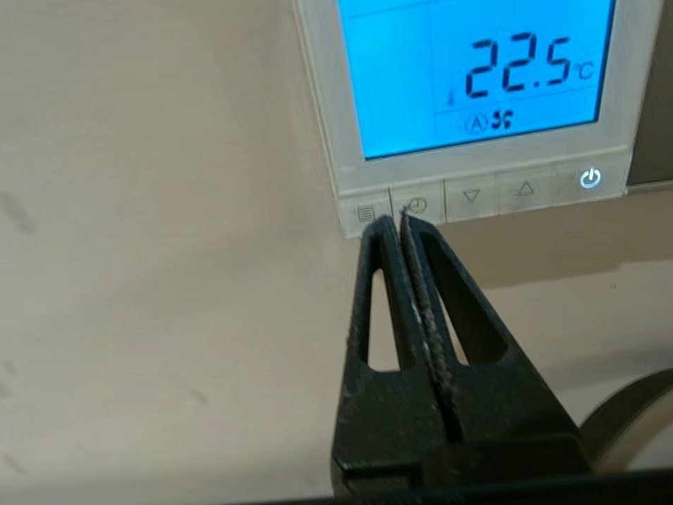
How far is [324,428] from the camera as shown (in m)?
0.227

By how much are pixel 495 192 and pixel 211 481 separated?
22.9 cm

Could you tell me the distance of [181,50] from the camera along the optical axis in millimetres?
125

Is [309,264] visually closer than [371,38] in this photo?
No

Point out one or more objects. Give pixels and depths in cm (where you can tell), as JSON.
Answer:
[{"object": "wall control panel", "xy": [479, 77], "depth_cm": 11.5}, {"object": "power button", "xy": [590, 179], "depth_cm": 12.8}, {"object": "buttons", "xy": [492, 196], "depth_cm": 13.2}, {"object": "clock button", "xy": [416, 205]}, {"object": "menu button", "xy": [366, 214], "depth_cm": 13.5}]

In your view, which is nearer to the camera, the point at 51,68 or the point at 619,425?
the point at 51,68

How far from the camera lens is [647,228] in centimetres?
15.8

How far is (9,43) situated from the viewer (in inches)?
4.90

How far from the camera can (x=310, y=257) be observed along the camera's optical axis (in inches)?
6.55

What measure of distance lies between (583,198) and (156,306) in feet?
0.514

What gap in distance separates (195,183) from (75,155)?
38 millimetres

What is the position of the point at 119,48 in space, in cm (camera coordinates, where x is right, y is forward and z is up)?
(-6.0, 12.5, 5.6)

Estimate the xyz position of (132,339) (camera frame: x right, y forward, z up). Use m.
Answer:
(-0.086, 0.191, -0.037)

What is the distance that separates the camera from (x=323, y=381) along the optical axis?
20.7cm

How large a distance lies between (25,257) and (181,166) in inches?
2.93

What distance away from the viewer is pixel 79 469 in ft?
0.826

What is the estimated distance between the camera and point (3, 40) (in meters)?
0.124
